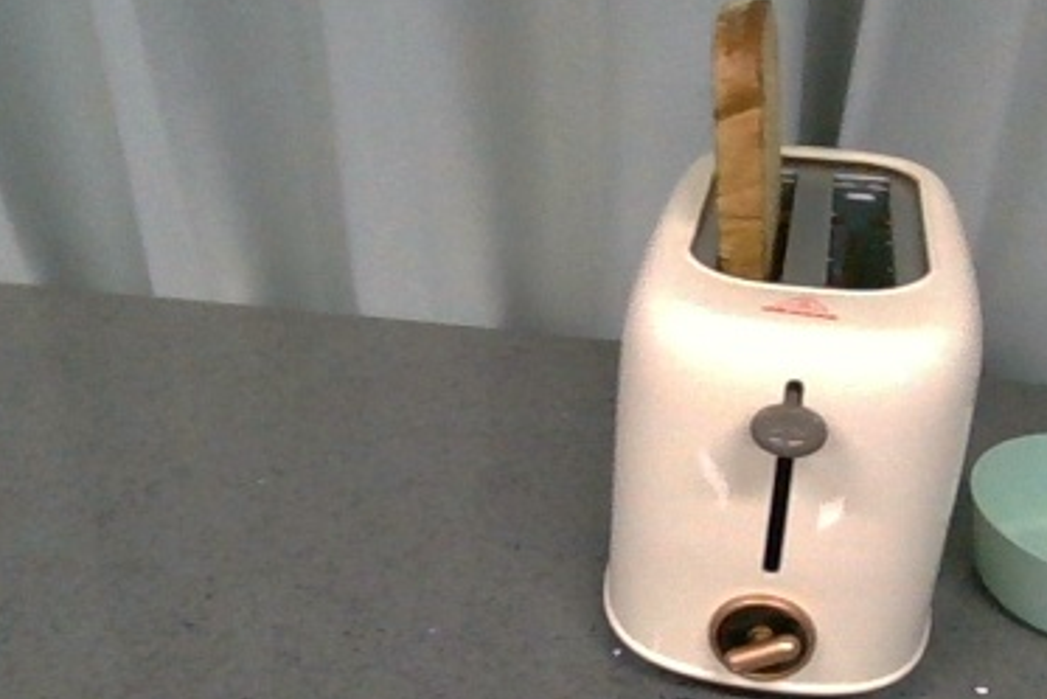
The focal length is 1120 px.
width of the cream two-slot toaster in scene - 120 millimetres
